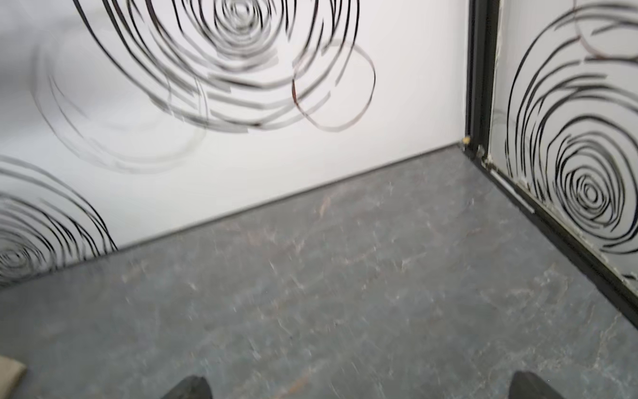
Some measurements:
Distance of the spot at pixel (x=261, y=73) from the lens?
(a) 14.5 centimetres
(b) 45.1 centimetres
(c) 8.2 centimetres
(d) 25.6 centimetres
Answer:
b
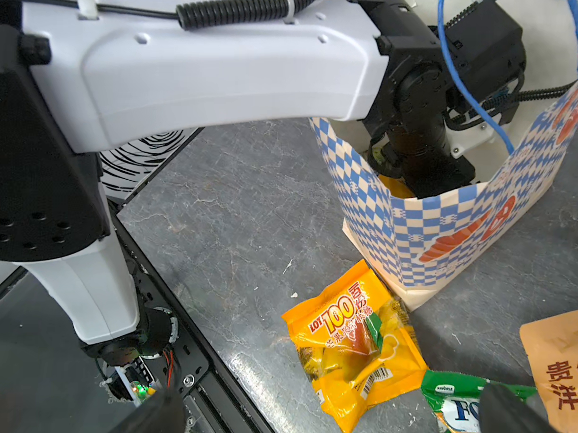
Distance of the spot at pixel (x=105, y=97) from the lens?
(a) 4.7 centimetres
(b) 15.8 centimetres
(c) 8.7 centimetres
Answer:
b
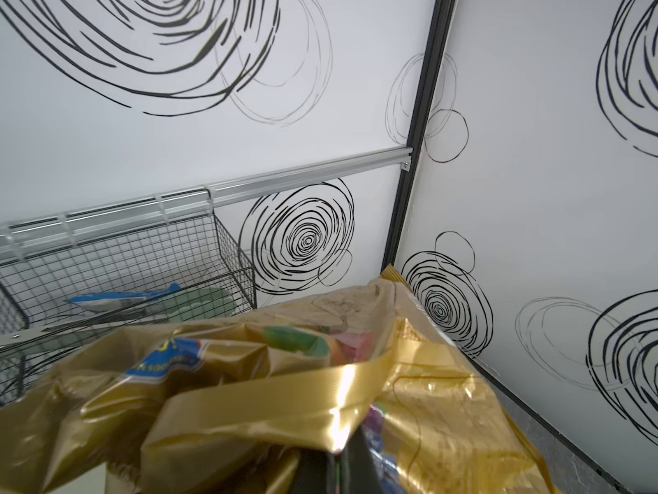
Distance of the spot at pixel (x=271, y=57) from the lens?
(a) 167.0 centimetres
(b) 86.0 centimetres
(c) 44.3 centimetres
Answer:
c
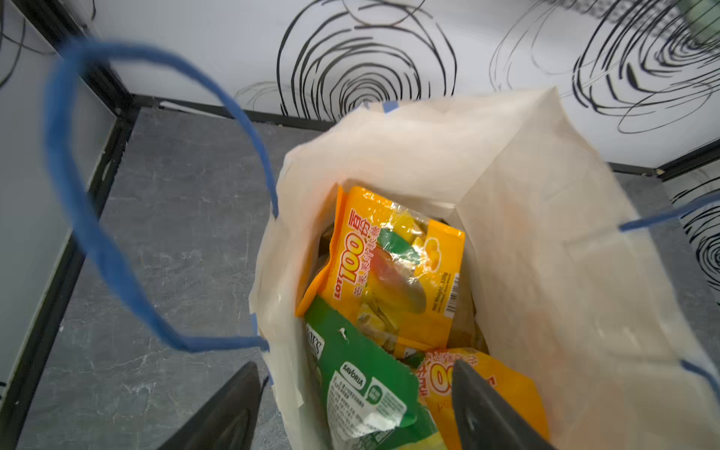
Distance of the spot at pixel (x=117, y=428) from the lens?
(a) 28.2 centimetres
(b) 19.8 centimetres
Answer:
a
